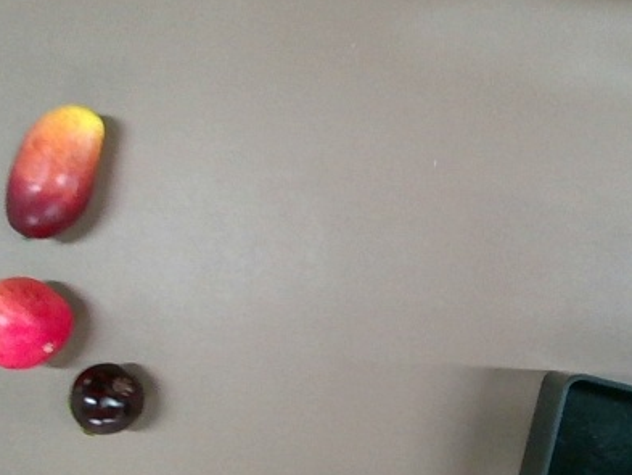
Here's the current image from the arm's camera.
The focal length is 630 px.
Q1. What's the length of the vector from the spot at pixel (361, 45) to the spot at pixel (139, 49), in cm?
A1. Around 20.3 centimetres.

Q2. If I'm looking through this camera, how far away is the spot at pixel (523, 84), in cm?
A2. 54.2 centimetres, roughly.

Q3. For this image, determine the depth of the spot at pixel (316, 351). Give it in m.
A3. I'd say 0.550 metres.

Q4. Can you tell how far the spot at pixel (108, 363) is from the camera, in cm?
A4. Roughly 57.8 centimetres from the viewpoint.

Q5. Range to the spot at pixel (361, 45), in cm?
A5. Around 56.6 centimetres.

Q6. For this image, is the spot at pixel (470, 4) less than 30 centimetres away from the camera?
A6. No

